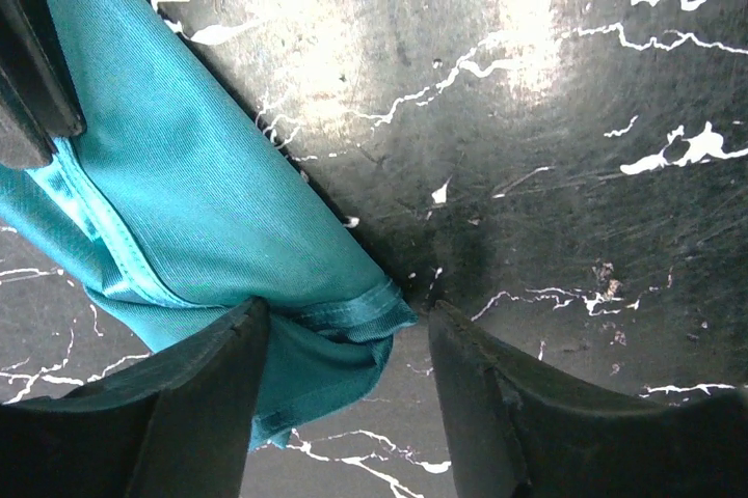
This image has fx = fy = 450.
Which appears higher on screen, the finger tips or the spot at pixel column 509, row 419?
the finger tips
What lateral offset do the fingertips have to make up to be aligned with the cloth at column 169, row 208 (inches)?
2.2 in to the left
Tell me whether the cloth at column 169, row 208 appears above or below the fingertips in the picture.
above
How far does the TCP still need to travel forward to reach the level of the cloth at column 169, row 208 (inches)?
0.8 in
